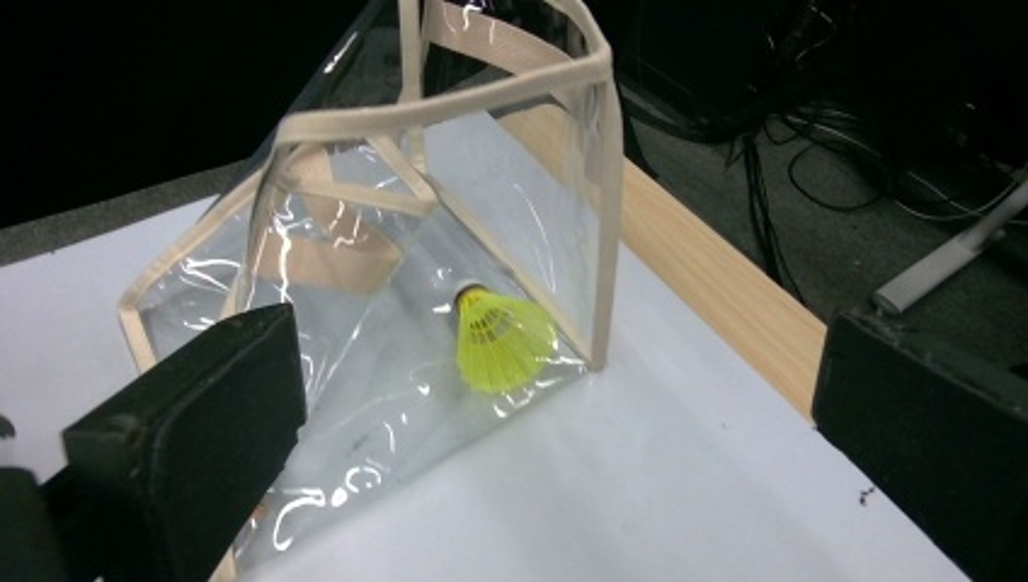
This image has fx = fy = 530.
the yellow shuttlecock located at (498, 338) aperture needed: 7 centimeters
